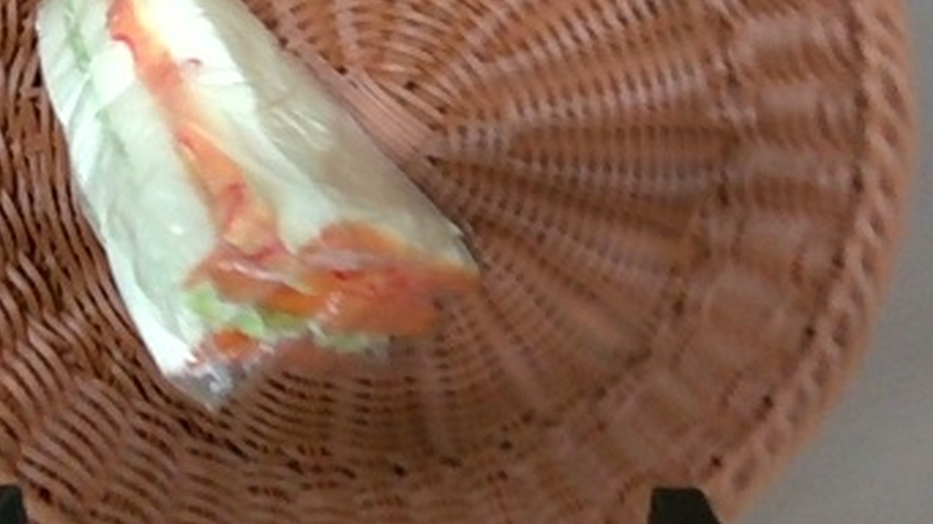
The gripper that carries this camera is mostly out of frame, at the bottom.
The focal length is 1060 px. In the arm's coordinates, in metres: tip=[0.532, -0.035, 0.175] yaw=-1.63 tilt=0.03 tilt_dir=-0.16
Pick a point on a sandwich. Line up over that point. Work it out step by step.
Sandwich: at (244, 162)
Going straight down, the gripper lands at: (370, 336)
Gap right in the picture ≈ -0.025 m
Gap up in the picture ≈ 0.045 m
Picture right, in the arm's axes = (cos(yaw), sin(yaw)) = (cos(-1.63), sin(-1.63)) = (-0.059, -0.998)
Picture up, in the arm's axes = (-sin(yaw), cos(yaw)) = (0.998, -0.059)
Move = gap right × picture right + gap up × picture up = -0.025 × (-0.059, -0.998) + 0.045 × (0.998, -0.059) = (0.046, 0.022) m
Target = tip + move = (0.532, -0.035) + (0.046, 0.022) = (0.578, -0.013) m
Length of the move = √(0.046² + 0.022²) = 0.051 m
Lined up before moving (within 0.02 m)? 0.051 ≥ 0.02, so no
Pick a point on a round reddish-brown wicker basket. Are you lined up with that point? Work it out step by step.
Round reddish-brown wicker basket: at (637, 42)
Going straight down, the gripper lands at: (370, 336)
Gap right in the picture ≈ 0.077 m
Gap up in the picture ≈ 0.067 m
Picture right, in the arm's axes = (cos(yaw), sin(yaw)) = (cos(-1.63), sin(-1.63)) = (-0.059, -0.998)
Picture up, in the arm's axes = (-sin(yaw), cos(yaw)) = (0.998, -0.059)
Move = gap right × picture right + gap up × picture up = 0.077 × (-0.059, -0.998) + 0.067 × (0.998, -0.059) = (0.062, -0.081) m
Target = tip + move = (0.532, -0.035) + (0.062, -0.081) = (0.594, -0.116) m
Length of the move = √(0.062² + (-0.081)²) = 0.102 m
Lined up (within 0.02 m)? 0.102 ≥ 0.02, so no
